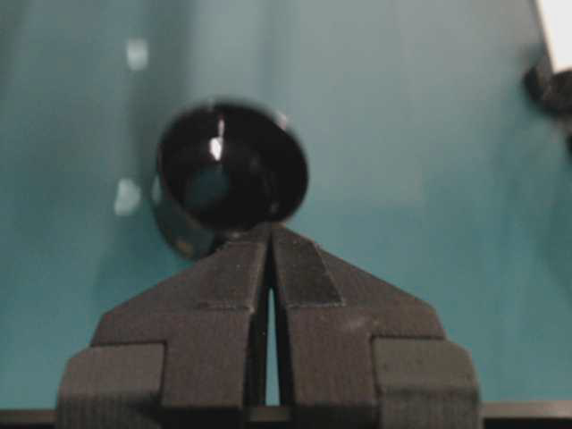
Range to pixel (316,55)?
(a) 25 cm
(b) 37 cm
(c) 55 cm
(b)
What is the distance between pixel (475,410) and pixel (153,290), measured point to point?
(a) 3 cm
(b) 6 cm
(b)
Measure how far pixel (229,57) and pixel (46,264) are from each other.
(a) 17 cm
(b) 31 cm
(a)
Work out whether pixel (46,264) or pixel (153,290) is the more distant one.
(a) pixel (153,290)
(b) pixel (46,264)
(b)
what depth is pixel (475,410) at
(a) 8 cm
(b) 12 cm
(a)
